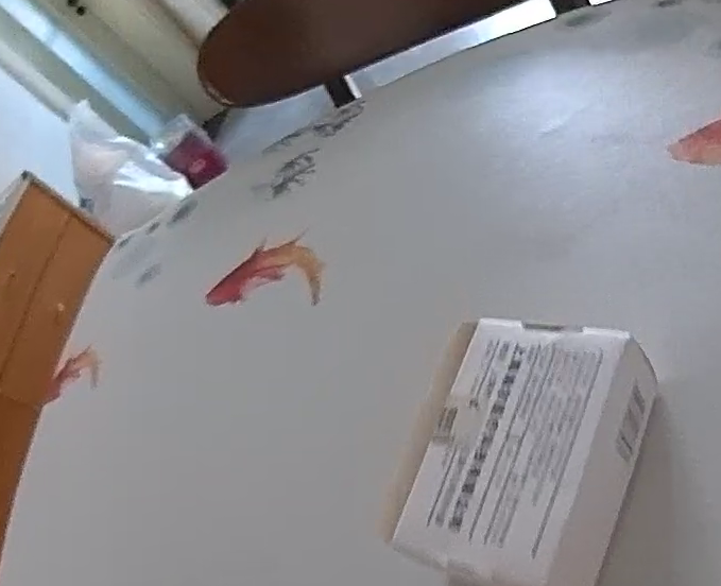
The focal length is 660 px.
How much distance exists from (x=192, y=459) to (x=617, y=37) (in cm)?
38.5

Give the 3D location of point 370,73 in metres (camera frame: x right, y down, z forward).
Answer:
(0.003, -0.224, 0.637)

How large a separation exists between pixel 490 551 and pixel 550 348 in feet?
0.248

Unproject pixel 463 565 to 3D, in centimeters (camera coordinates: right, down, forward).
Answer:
(3.3, 8.8, 19.7)

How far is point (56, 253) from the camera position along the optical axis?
1.741 m

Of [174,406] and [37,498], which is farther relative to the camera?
[37,498]

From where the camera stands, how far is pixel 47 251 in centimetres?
171.5

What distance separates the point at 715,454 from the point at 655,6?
13.14 inches

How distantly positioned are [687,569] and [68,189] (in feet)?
7.317

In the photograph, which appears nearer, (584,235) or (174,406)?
(584,235)

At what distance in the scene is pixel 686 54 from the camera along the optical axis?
13.58 inches

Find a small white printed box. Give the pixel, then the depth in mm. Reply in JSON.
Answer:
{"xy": [529, 462], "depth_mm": 204}

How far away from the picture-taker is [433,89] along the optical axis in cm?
47.3

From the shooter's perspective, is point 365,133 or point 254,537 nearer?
point 254,537

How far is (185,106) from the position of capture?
3.136m

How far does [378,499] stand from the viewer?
0.283m

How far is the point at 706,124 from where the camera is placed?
30.1cm

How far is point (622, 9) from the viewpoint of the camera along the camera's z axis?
41.1 centimetres
